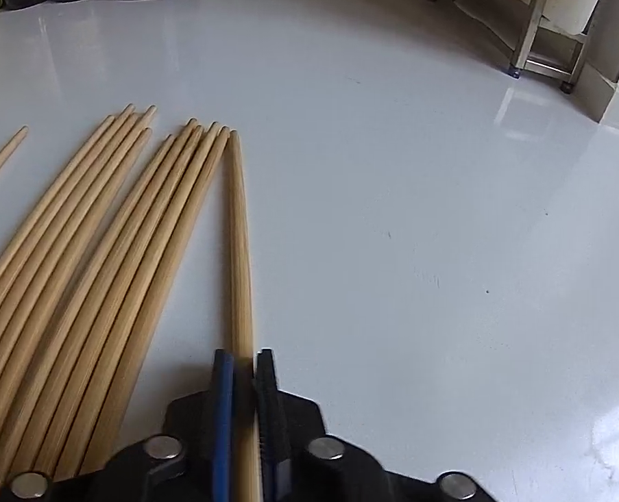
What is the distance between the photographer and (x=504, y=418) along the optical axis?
0.131 m

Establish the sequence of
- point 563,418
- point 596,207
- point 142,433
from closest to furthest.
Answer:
point 142,433 → point 563,418 → point 596,207

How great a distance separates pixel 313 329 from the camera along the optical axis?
143 millimetres

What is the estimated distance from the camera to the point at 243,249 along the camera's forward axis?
0.157 metres

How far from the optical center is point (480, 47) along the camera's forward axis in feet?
1.195

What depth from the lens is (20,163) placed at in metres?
0.176

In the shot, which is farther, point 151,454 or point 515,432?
point 515,432

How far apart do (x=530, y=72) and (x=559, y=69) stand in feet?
0.106

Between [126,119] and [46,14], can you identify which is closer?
[126,119]

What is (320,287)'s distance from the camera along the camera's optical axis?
0.154 m

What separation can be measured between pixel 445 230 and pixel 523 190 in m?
0.073

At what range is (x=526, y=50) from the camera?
308 millimetres

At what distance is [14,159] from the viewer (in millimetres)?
177

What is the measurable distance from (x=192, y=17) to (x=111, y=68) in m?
0.112

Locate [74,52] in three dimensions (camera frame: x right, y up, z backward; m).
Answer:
(-0.173, 0.157, -0.260)

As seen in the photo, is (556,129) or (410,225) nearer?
(410,225)

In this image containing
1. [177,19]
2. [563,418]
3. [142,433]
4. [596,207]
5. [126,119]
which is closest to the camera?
[142,433]

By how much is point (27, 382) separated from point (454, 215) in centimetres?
18.8

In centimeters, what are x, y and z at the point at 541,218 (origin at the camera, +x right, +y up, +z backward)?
(12.7, 1.8, -20.4)

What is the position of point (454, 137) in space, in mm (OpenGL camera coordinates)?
(88, 68, -237)

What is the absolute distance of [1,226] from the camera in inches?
5.86

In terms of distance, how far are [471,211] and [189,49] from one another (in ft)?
0.712

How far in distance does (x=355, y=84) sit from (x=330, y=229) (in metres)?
0.133
